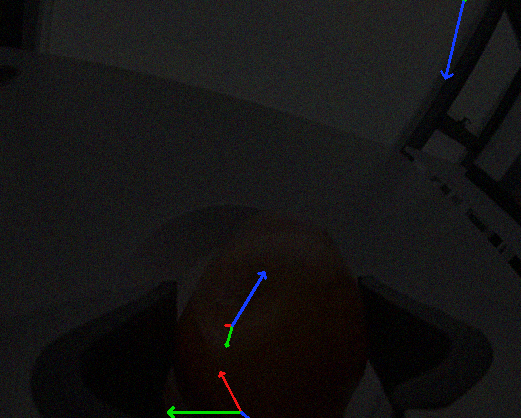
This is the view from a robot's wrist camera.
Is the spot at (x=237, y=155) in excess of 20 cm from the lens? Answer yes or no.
yes
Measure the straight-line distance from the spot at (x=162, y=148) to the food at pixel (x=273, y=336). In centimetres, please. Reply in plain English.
approx 20.8 cm
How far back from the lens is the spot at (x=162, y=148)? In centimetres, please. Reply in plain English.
About 22.7 cm from the camera.
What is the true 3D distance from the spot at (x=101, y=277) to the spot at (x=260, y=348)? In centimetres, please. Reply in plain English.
Just about 11.2 cm.
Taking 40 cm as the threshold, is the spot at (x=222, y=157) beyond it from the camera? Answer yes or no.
no
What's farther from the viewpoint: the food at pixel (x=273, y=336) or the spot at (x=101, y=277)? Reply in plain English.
The farther one is the spot at (x=101, y=277).
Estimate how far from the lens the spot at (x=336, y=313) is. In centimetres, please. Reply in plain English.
It's 8.3 cm away.
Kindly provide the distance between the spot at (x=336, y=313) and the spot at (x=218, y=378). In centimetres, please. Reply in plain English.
4.6 cm or so.
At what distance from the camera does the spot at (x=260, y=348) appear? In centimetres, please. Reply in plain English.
The camera is 7.5 cm from the spot at (x=260, y=348).
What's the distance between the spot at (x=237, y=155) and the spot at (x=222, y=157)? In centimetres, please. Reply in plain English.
Roughly 2.0 cm in a straight line.
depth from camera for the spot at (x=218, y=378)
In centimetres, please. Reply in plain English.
7.5 cm or so.
